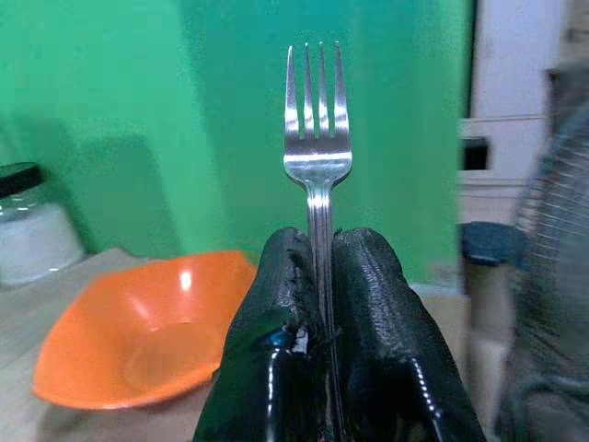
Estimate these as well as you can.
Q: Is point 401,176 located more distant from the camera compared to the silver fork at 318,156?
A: yes
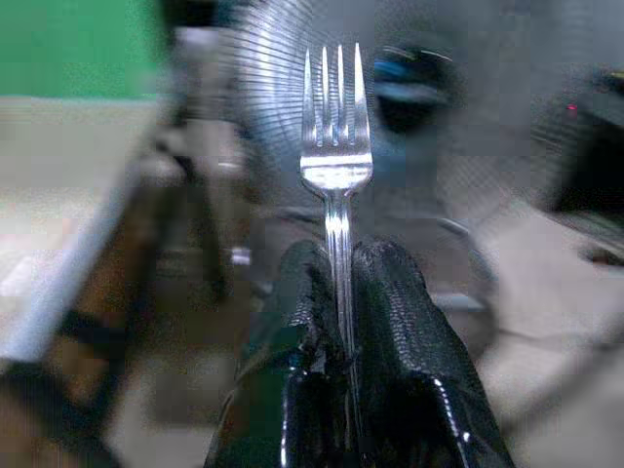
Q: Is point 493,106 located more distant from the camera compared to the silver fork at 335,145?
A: yes
